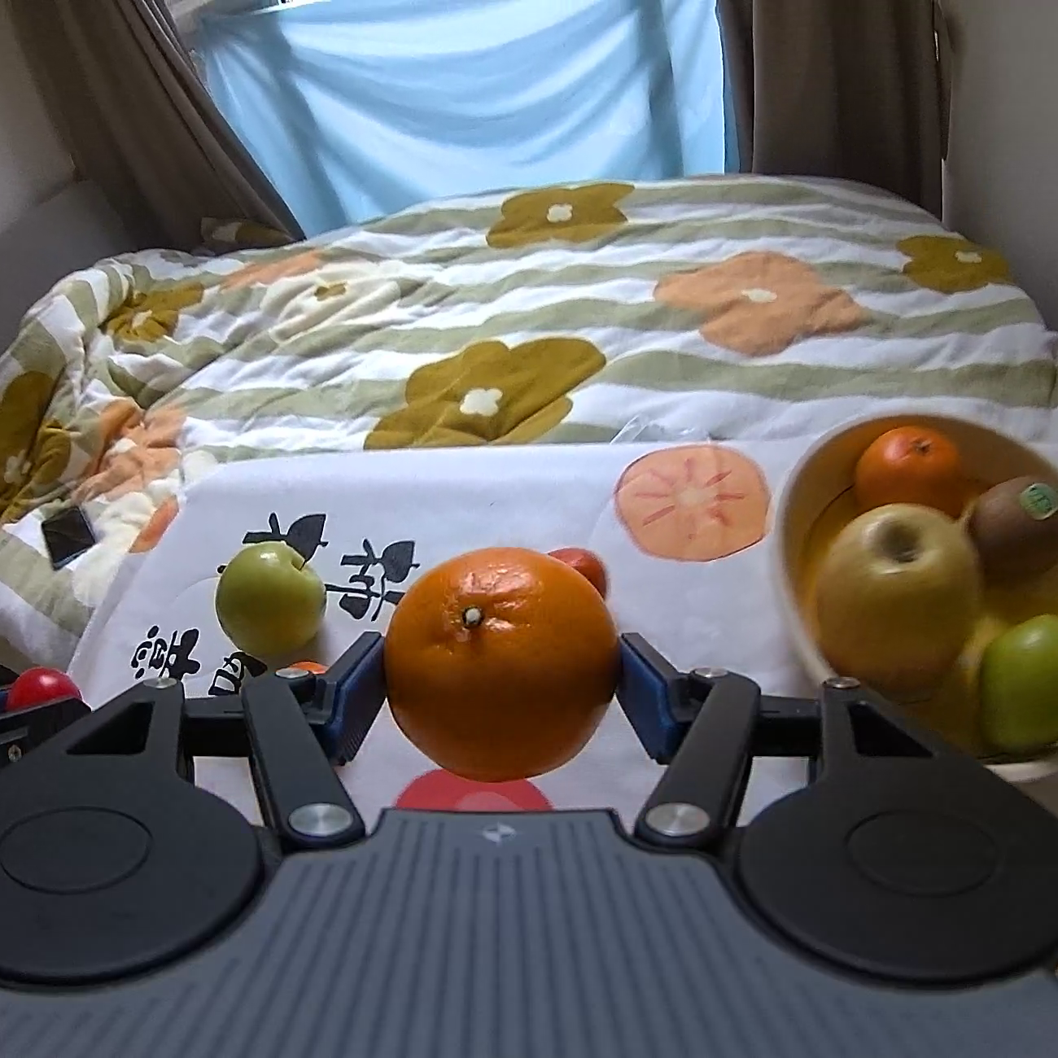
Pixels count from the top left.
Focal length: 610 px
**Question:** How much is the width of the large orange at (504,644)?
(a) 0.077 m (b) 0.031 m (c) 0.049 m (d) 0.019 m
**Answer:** c

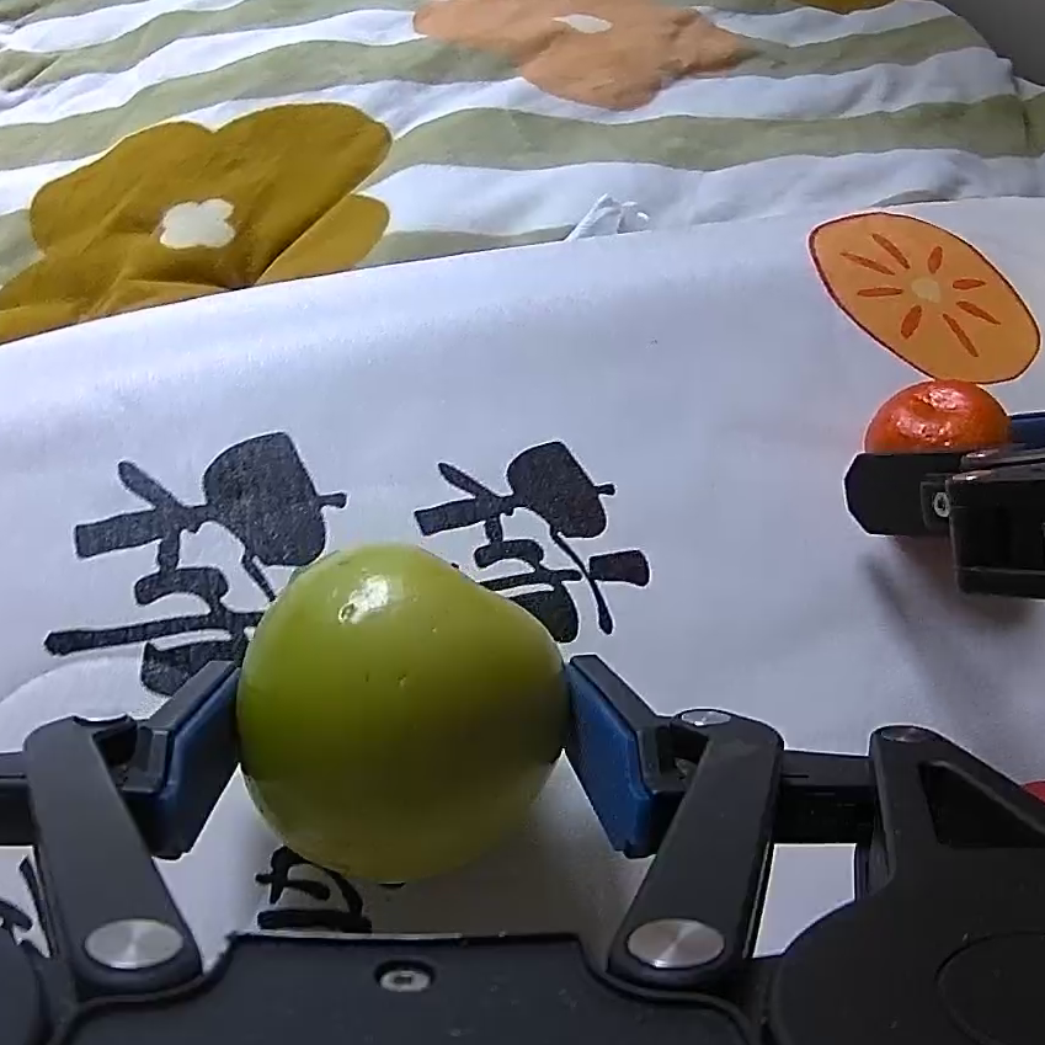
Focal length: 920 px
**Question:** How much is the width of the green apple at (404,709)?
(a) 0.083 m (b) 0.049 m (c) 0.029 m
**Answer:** b

